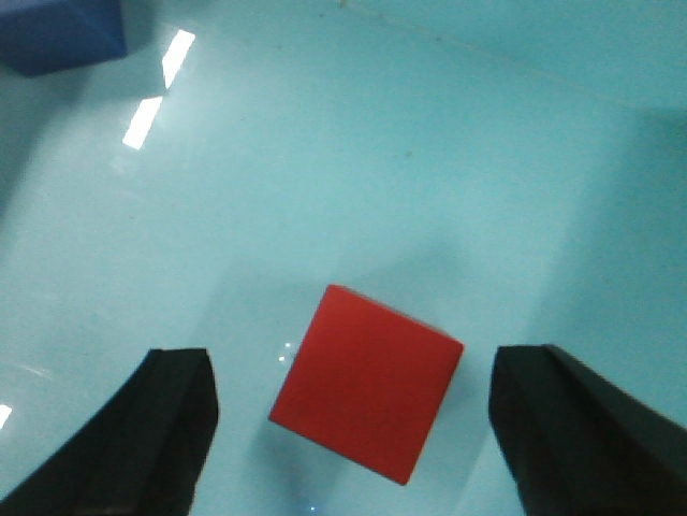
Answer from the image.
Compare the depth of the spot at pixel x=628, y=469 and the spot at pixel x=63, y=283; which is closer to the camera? spot at pixel x=628, y=469
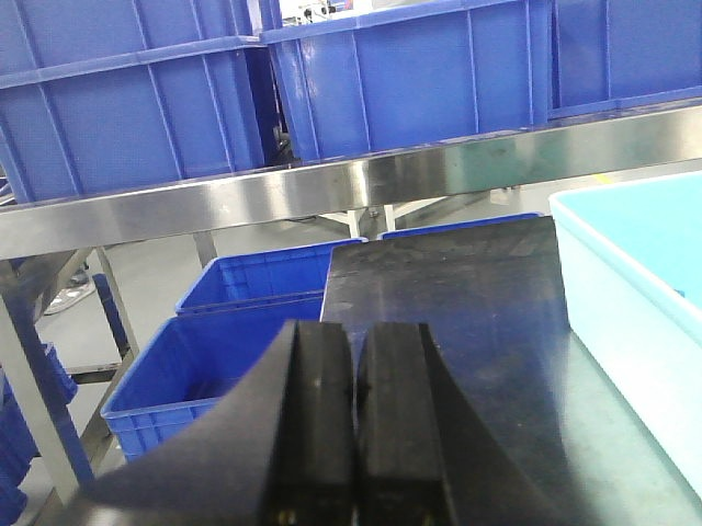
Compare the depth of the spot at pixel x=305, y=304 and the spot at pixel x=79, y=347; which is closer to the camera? spot at pixel x=305, y=304
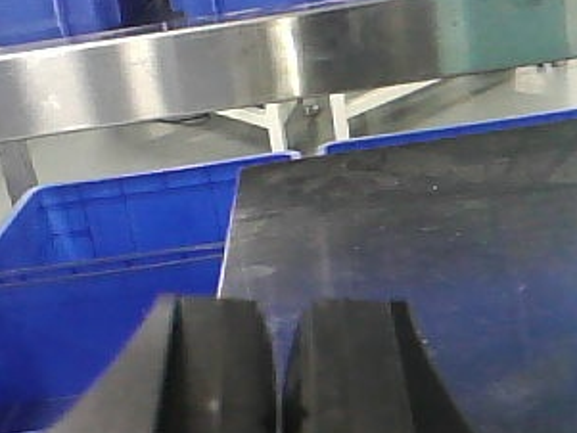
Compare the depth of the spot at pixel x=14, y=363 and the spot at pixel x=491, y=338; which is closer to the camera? spot at pixel x=491, y=338
